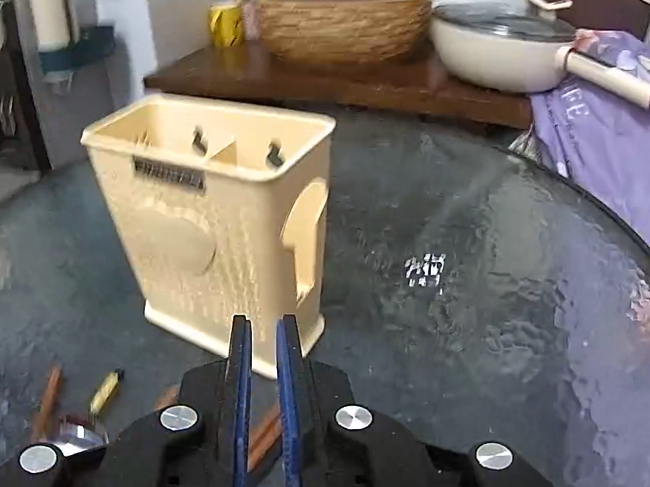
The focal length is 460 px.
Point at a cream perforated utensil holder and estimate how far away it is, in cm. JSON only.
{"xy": [213, 188], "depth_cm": 22.3}
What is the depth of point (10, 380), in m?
0.30
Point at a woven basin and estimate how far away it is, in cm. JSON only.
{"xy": [312, 24], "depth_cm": 77.9}
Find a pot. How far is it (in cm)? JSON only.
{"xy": [489, 44], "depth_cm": 64.5}
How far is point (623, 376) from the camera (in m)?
0.24
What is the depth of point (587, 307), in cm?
30.1
